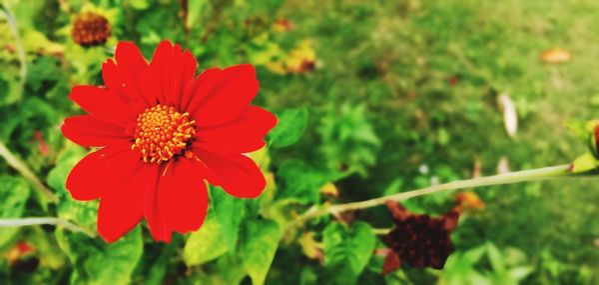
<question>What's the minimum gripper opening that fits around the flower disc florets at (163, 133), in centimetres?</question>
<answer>2 cm</answer>
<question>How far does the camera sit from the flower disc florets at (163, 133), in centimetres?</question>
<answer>24 cm</answer>
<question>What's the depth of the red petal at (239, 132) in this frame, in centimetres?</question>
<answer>22 cm</answer>
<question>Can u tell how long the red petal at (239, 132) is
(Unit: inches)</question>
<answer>1 in</answer>
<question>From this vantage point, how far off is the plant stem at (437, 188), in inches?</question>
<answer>9 in</answer>
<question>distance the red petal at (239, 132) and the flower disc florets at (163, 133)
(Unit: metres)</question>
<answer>0.03 m</answer>
